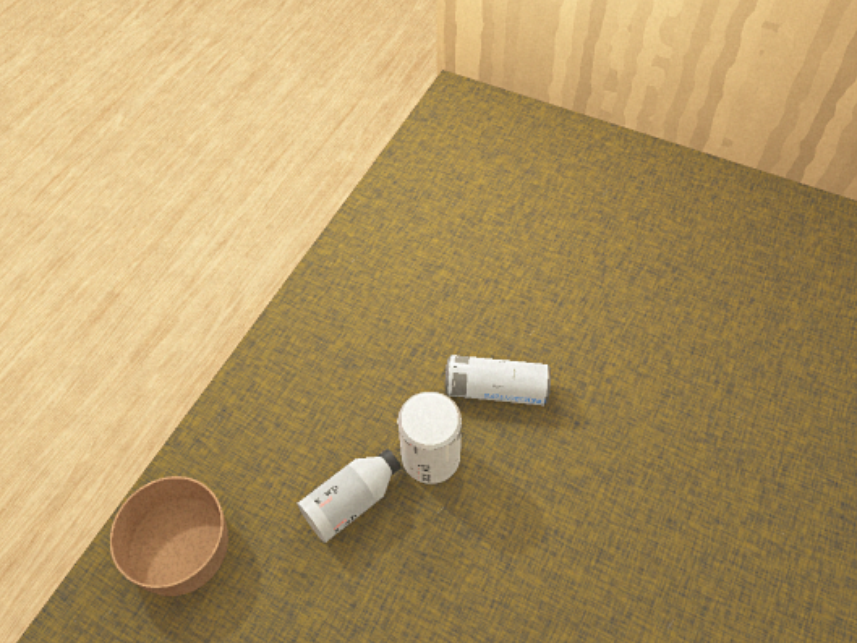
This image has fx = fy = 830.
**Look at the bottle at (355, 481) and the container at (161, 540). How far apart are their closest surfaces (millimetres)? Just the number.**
86

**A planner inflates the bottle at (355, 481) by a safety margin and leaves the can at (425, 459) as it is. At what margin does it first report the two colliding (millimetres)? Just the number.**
7

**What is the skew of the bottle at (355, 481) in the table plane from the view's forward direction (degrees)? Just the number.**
51

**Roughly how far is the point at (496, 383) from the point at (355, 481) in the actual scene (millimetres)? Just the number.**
220

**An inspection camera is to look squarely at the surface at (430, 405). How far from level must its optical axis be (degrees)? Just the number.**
90

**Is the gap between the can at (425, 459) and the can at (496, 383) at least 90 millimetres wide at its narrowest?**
no

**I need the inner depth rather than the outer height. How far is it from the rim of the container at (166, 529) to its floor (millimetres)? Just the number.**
50

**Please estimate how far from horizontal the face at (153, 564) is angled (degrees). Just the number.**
0

